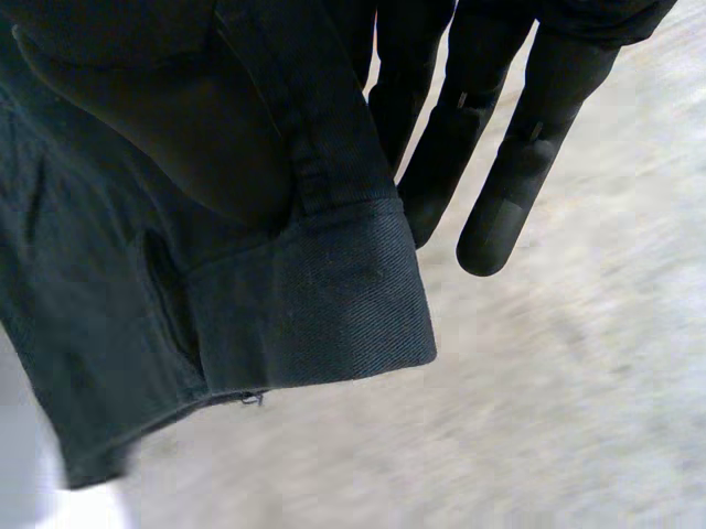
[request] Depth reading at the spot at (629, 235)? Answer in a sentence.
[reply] The distance between the lens and the spot at (629, 235) is 45.8 cm.
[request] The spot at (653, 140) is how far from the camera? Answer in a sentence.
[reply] The spot at (653, 140) appears at a camera distance of 45.6 cm.
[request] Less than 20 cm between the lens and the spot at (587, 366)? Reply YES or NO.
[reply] NO
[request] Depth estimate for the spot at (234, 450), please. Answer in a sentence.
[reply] The spot at (234, 450) is at a depth of 48.6 cm.
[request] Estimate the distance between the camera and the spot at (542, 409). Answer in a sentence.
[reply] Measured from the camera, the spot at (542, 409) is 46.7 cm away.
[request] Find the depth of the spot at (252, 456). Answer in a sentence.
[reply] The photo places the spot at (252, 456) at a depth of 48.4 cm.
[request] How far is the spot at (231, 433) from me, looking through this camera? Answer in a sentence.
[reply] The depth at the spot at (231, 433) is 49.0 cm.
